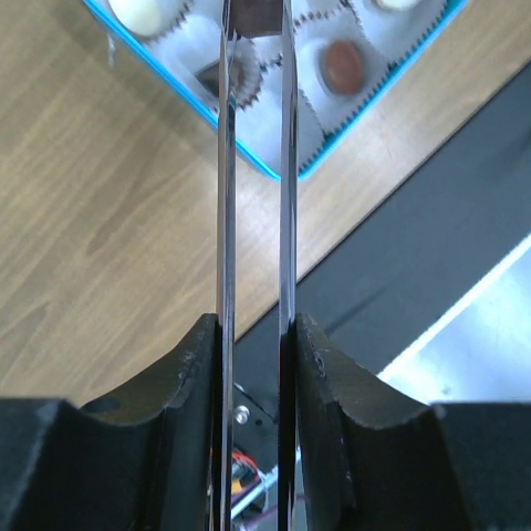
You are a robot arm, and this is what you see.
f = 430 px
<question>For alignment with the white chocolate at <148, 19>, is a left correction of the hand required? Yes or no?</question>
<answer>Yes</answer>
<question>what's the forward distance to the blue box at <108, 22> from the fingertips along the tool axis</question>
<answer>0.184 m</answer>
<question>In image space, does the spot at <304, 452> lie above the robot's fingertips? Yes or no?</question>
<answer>No</answer>
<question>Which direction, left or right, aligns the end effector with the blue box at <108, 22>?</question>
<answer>Left</answer>
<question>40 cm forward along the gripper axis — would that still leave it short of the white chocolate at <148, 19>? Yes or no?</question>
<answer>No</answer>
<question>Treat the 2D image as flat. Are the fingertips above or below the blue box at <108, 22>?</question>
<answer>Below</answer>
